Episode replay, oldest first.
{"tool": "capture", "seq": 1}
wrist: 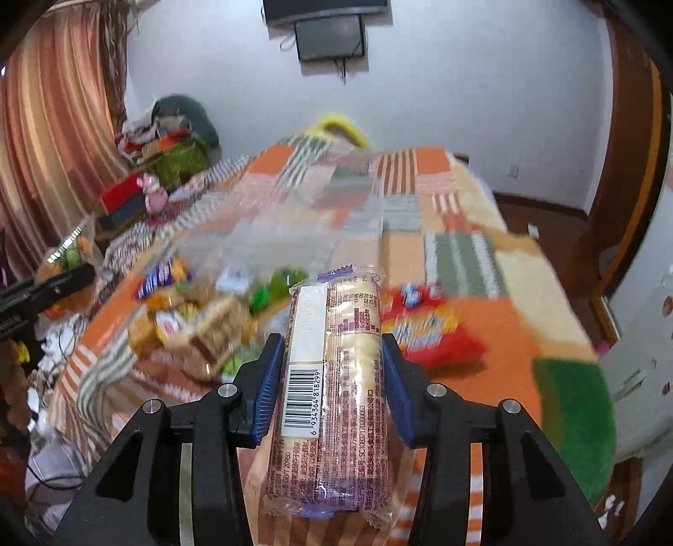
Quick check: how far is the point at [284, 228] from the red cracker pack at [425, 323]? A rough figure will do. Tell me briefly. Best guess: 12 inches.
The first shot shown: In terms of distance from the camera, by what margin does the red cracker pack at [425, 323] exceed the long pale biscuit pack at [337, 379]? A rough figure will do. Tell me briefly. Estimated 4 inches.
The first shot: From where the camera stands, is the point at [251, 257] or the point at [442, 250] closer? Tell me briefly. the point at [442, 250]
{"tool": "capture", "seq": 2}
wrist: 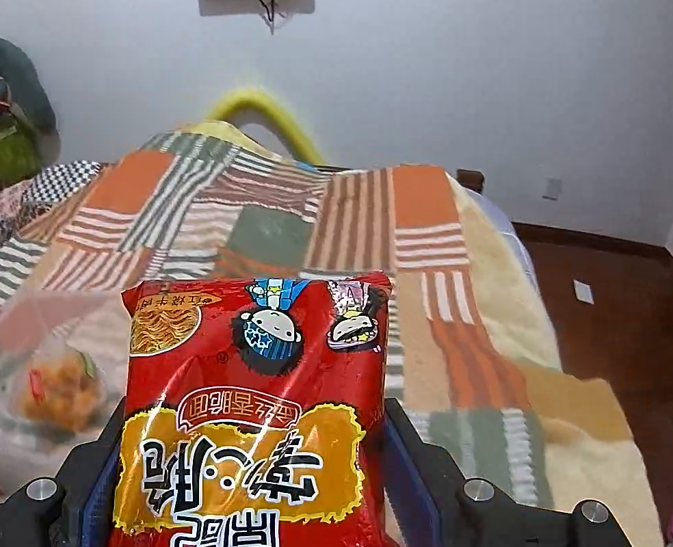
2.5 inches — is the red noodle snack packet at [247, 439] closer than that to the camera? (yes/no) No
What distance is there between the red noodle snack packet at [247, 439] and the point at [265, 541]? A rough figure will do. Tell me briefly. ~1 inch
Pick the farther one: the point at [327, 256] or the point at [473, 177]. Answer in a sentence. The point at [473, 177] is the farther one.
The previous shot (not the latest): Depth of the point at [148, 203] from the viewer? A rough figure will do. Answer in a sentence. It's about 38 inches away.
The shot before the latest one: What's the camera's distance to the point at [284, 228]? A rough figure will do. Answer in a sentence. Its depth is about 17 inches.
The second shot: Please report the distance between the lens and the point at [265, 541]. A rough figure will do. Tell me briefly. Estimated at 3 inches.
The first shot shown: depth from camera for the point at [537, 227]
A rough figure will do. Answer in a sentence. The camera is 51 inches from the point at [537, 227].
